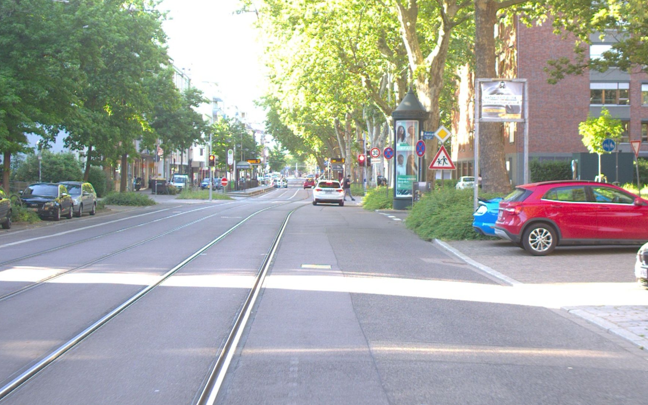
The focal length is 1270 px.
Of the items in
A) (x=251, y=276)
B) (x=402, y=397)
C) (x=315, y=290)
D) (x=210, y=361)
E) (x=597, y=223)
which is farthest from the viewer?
(x=597, y=223)

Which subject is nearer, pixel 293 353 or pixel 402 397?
pixel 402 397

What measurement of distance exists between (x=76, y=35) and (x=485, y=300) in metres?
29.9

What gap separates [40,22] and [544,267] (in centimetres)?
2650

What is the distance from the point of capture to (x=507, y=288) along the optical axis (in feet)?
62.4

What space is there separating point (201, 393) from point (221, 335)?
10.7ft

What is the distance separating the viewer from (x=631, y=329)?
44.7ft

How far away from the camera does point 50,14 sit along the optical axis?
143 feet

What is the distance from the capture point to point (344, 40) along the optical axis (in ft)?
213

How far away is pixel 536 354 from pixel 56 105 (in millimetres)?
36394

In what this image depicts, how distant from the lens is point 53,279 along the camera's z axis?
18.4m

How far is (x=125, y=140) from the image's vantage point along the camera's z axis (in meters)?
61.3

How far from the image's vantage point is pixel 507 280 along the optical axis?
21007 millimetres

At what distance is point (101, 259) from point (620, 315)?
1068 cm

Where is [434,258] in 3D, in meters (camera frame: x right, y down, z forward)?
(2.23, 1.12, 25.51)

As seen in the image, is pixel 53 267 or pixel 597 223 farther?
pixel 597 223

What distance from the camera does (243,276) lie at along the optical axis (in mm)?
19179

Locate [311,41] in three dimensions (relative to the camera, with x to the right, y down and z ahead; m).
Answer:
(-0.62, -8.04, 63.77)

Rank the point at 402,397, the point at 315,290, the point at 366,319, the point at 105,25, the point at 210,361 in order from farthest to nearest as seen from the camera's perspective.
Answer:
the point at 105,25
the point at 315,290
the point at 366,319
the point at 210,361
the point at 402,397

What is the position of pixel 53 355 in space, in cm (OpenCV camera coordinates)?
(-229, 129, 1078)

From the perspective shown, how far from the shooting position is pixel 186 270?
20191 millimetres

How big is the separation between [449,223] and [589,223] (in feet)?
24.0
